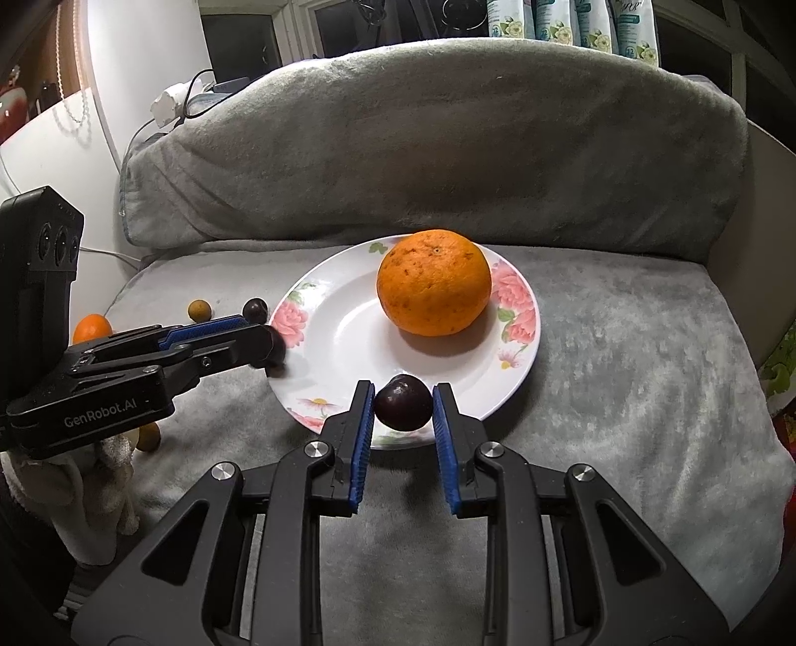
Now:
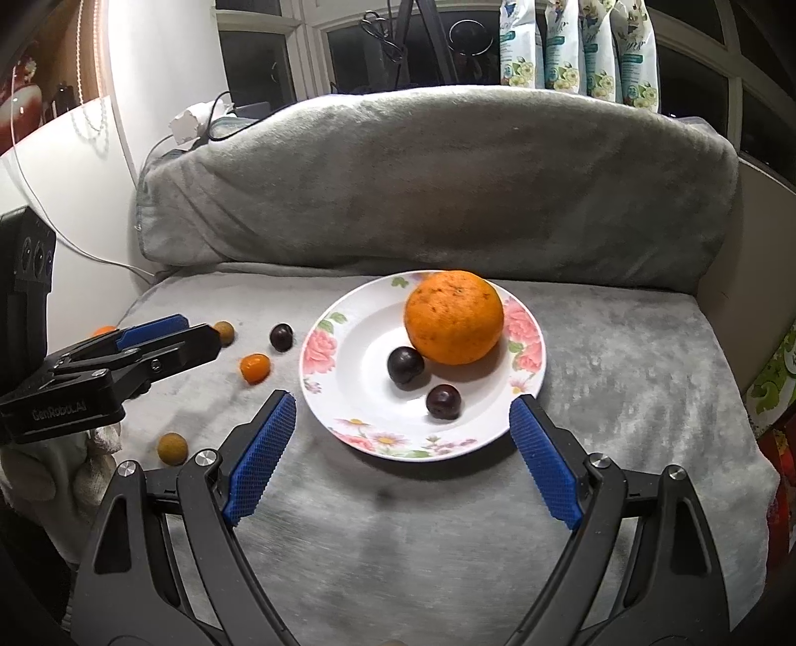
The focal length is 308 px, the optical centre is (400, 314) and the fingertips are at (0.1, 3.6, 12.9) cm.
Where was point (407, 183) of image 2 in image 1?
[384, 140]
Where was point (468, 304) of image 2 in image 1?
[446, 264]
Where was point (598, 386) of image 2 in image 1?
[603, 361]
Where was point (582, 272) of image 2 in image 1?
[583, 234]
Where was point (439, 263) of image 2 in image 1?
[422, 227]
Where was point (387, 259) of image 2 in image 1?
[369, 226]
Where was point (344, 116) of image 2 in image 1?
[315, 77]
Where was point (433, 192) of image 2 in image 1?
[412, 148]
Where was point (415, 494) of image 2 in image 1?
[386, 485]
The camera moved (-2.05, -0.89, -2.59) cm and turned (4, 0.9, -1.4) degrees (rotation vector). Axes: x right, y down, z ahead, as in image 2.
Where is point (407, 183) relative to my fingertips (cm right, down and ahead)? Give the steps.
In image 1: (384, 140)
Lens distortion: too large to triangulate
Estimated depth: about 26.2 cm
Right of the camera: about 0.7 cm
Down from the camera: about -11.9 cm
From the fingertips = (right, down, depth) - fingertips = (0.7, -11.9, 26.2) - (0.1, 3.6, 12.9) = (0.6, -15.5, 13.3) cm
Between the fingers? no
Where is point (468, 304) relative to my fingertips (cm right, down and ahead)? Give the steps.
In image 1: (446, 264)
Lens distortion: small
Without the rotation = (446, 264) rotated by (-4, -0.9, 1.4) degrees = (442, 287)
Parallax in x = 442 - 468 = -26 px
Pixels from centre = 442 - 400 = 42 px
Depth = (focal length * move right - pixels from centre * move ahead) / parallax = (308 * (-2.05) - 42 * (-2.59)) / (-26) = (-631.4 - (-108.78)) / (-26) = -522.62 / (-26) = 20.1 cm
Right of the camera = (x - centre x) * depth / focal length = (468 - 400) * 20.1 / 308 = 4.4 cm
Down from the camera = (y - centre y) * depth / focal length = (304 - 314) * 20.1 / 308 = -0.7 cm
From the fingertips = (right, down, depth) - fingertips = (4.4, -0.7, 20.1) - (0.1, 3.6, 12.9) = (4.3, -4.3, 7.2) cm
Between the fingers? no
